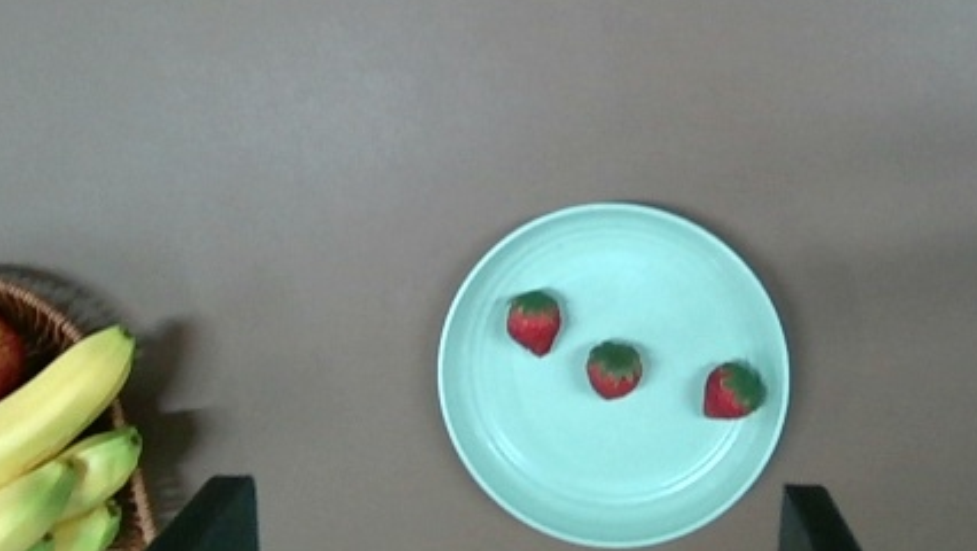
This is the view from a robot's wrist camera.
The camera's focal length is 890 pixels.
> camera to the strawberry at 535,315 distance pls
19.7 inches from the camera.
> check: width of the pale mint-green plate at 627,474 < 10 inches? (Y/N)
Y.
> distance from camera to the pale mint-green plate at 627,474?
Somewhere near 20.7 inches.
